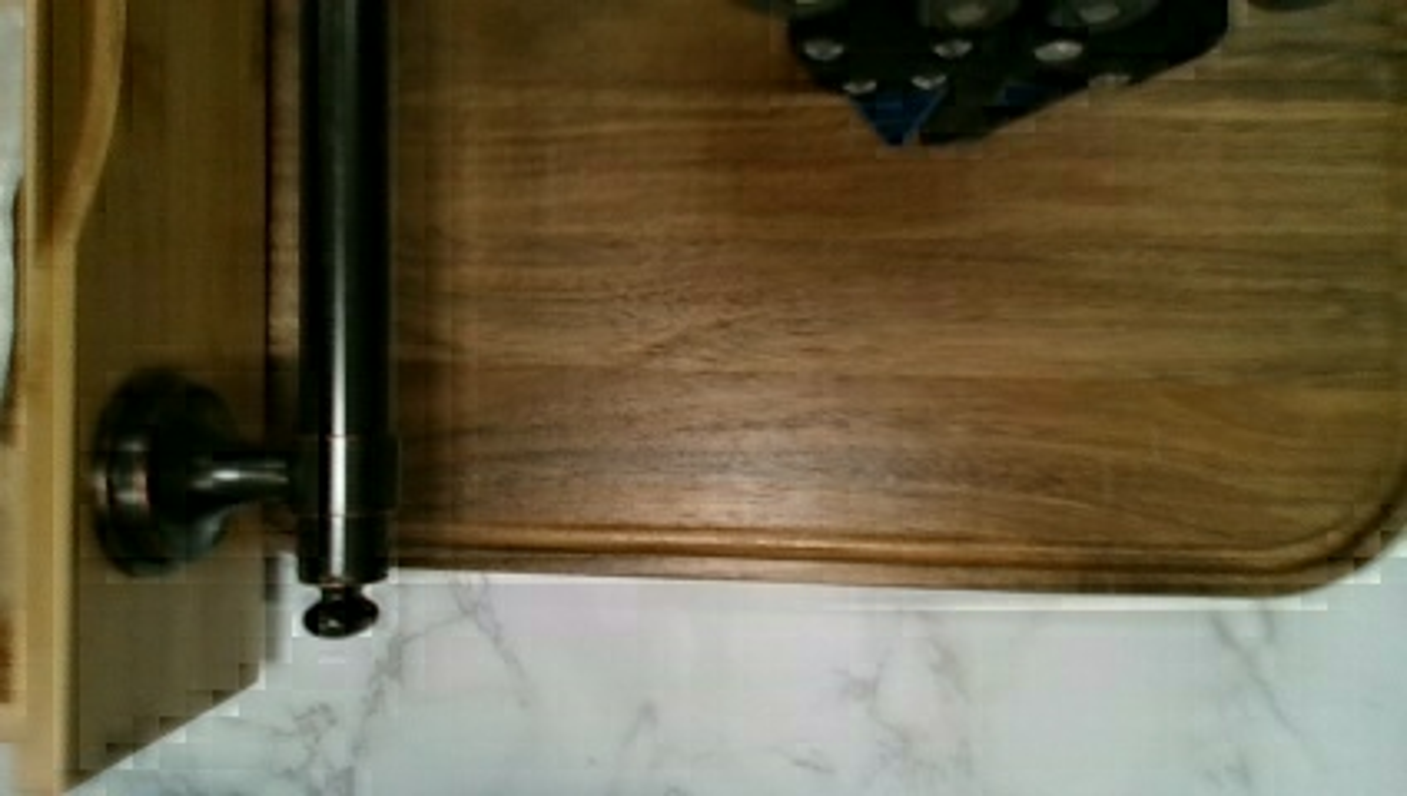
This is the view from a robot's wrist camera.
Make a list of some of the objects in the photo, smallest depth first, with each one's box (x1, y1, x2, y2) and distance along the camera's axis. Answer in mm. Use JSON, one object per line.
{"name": "dark metal towel holder", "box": [93, 0, 398, 637], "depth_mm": 236}
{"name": "light wooden cabinet", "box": [0, 0, 1407, 793], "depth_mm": 318}

